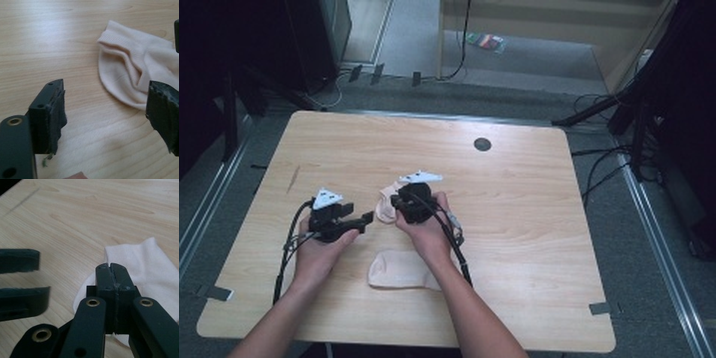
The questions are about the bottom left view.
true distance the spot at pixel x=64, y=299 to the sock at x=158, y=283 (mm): 93
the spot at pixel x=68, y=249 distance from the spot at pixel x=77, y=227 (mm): 38
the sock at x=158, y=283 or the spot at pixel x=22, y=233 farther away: spot at pixel x=22, y=233
